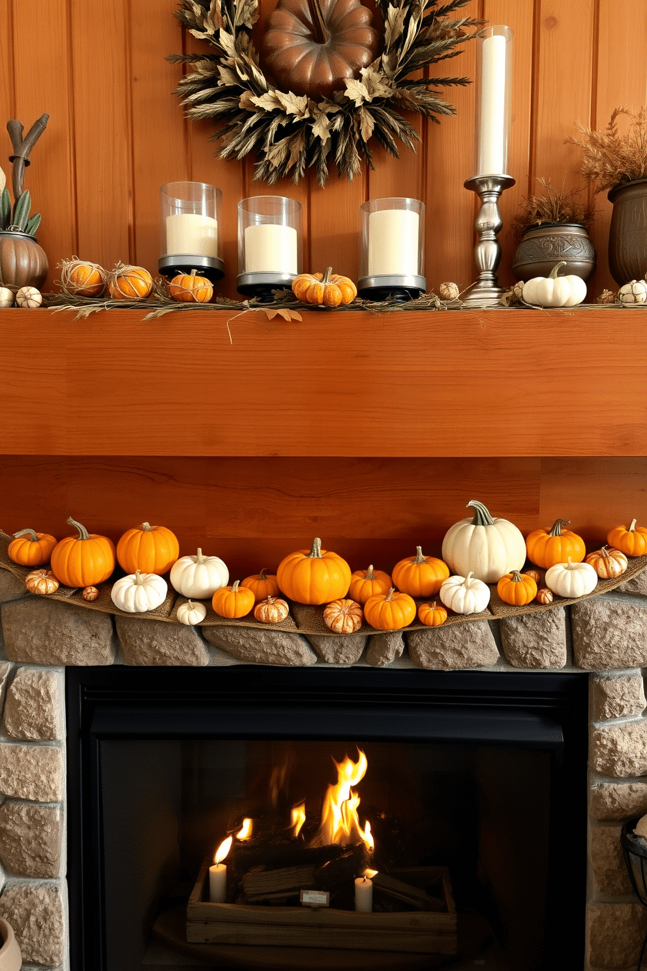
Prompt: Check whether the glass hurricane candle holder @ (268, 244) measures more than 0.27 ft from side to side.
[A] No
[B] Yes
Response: [B] Yes

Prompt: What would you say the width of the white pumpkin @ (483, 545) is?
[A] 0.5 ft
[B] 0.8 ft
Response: [A] 0.5 ft

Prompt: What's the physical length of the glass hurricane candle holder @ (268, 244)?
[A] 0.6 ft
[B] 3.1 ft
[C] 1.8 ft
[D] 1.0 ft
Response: [A] 0.6 ft

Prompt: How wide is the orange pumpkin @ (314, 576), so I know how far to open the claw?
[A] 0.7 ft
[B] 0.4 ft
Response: [B] 0.4 ft

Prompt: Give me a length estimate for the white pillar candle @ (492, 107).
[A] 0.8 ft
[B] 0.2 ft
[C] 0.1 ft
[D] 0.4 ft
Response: [A] 0.8 ft

